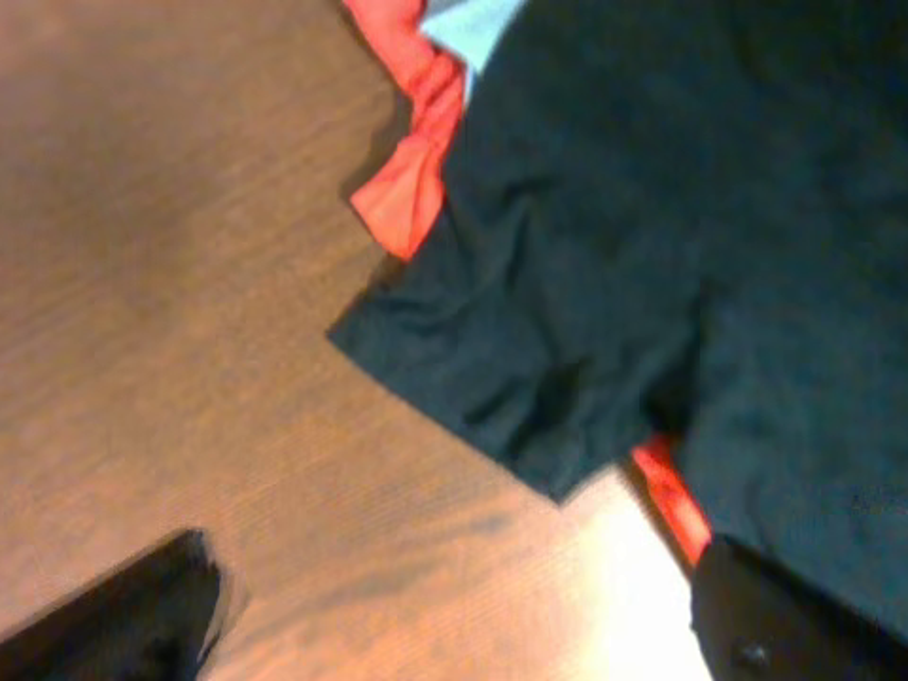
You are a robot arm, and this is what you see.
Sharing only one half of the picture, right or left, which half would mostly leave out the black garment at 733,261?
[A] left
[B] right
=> A
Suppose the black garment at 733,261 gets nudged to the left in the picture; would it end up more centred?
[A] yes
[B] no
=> A
